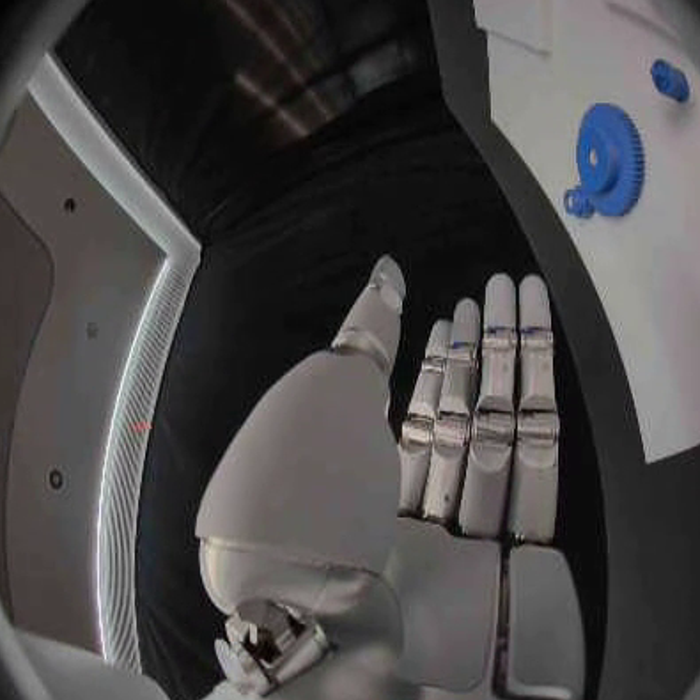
* **camera depth of point (339, 186):** 112 centimetres.
* **camera depth of point (280, 146):** 119 centimetres.
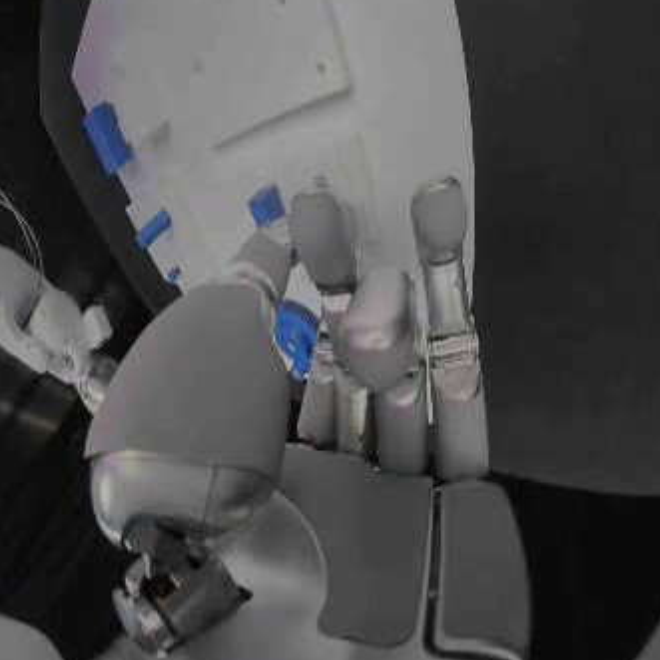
* **camera depth of the small blue peg @ (292, 335):** 23 centimetres.
* **camera depth of point (306, 302):** 21 centimetres.
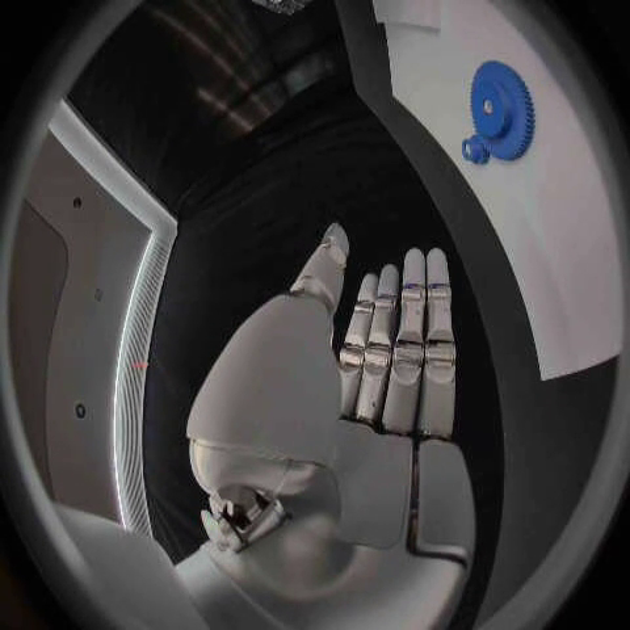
* **camera depth of point (169, 292):** 107 centimetres.
* **camera depth of point (229, 294):** 84 centimetres.
